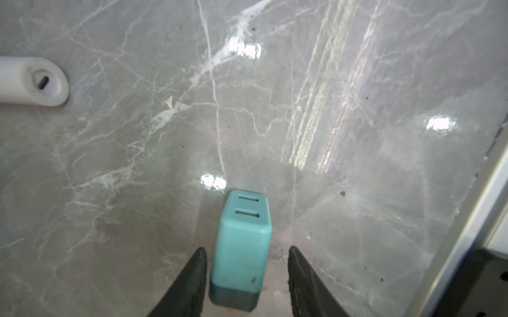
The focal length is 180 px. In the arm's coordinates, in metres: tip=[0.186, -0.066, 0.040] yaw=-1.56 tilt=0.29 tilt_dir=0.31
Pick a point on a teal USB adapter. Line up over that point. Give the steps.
Teal USB adapter: at (241, 241)
Where the gripper would land: (248, 256)
Gap right in the picture ~ -0.003 m
Gap up in the picture ~ 0.014 m
Picture right, in the arm's axes = (cos(yaw), sin(yaw)) = (cos(-1.56), sin(-1.56)) = (0.011, -1.000)
Picture up, in the arm's axes = (-sin(yaw), cos(yaw)) = (1.000, 0.011)
Move = gap right * picture right + gap up * picture up = -0.003 * (0.011, -1.000) + 0.014 * (1.000, 0.011) = (0.014, 0.003) m
Goal = tip + move = (0.186, -0.066) + (0.014, 0.003) = (0.200, -0.063) m
Length of the move = sqrt(0.014**2 + 0.003**2) = 0.014 m
Already lined up (within 0.02 m)? 0.014 < 0.02, so yes
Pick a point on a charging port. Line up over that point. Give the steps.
Charging port: at (43, 83)
Where the gripper would land: (248, 256)
Gap right in the picture ~ -0.119 m
Gap up in the picture ~ 0.087 m
Picture right, in the arm's axes = (cos(yaw), sin(yaw)) = (cos(-1.56), sin(-1.56)) = (0.011, -1.000)
Picture up, in the arm's axes = (-sin(yaw), cos(yaw)) = (1.000, 0.011)
Move = gap right * picture right + gap up * picture up = -0.119 * (0.011, -1.000) + 0.087 * (1.000, 0.011) = (0.086, 0.120) m
Goal = tip + move = (0.186, -0.066) + (0.086, 0.120) = (0.272, 0.054) m
Length of the move = sqrt(0.086**2 + 0.120**2) = 0.148 m
Already lined up (within 0.02 m)? 0.148 >= 0.02, so no
